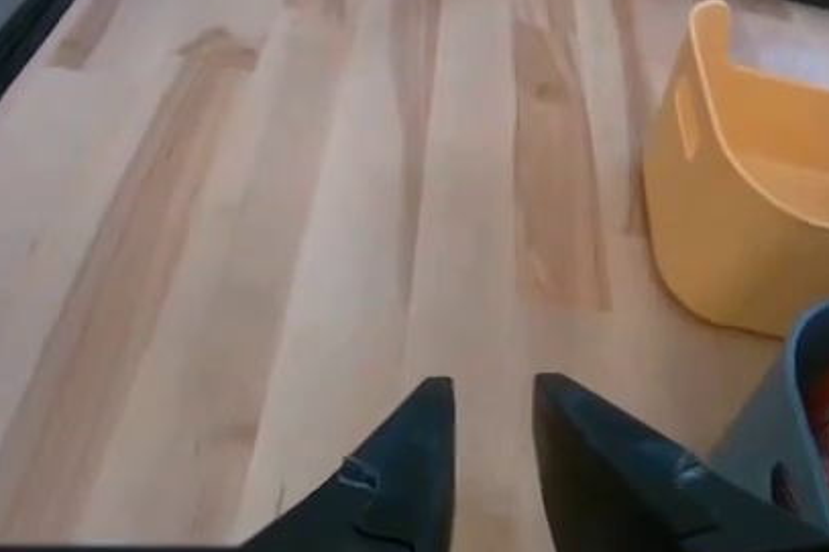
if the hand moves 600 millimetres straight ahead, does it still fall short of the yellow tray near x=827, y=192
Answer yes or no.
No.
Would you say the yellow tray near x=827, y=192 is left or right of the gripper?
Right.
